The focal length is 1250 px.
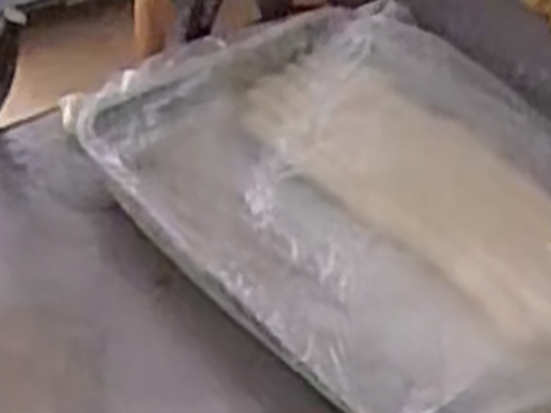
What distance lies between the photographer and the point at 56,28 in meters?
1.01

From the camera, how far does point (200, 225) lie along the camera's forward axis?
0.86m

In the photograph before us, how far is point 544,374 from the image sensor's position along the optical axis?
2.501 feet

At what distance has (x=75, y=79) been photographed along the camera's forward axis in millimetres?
1006

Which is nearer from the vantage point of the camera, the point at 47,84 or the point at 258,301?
the point at 258,301

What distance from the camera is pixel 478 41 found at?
3.378 feet

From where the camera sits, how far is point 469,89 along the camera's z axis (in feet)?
3.15

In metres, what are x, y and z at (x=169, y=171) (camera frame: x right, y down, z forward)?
(-0.078, -0.026, 0.918)

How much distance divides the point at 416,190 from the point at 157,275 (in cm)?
20.3

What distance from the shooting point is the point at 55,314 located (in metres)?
0.82

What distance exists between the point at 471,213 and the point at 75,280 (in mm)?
288

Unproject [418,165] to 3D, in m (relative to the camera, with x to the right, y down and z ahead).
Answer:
(0.105, -0.030, 0.924)

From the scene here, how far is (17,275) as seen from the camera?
84.7 centimetres

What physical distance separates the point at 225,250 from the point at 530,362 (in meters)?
0.21

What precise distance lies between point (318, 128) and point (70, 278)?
0.23 metres

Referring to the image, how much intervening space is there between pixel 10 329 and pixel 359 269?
0.24m

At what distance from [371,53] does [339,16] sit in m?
0.06

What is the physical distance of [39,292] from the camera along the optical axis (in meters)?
0.83

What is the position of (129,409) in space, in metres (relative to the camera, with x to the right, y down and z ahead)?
(-0.090, 0.125, 0.768)
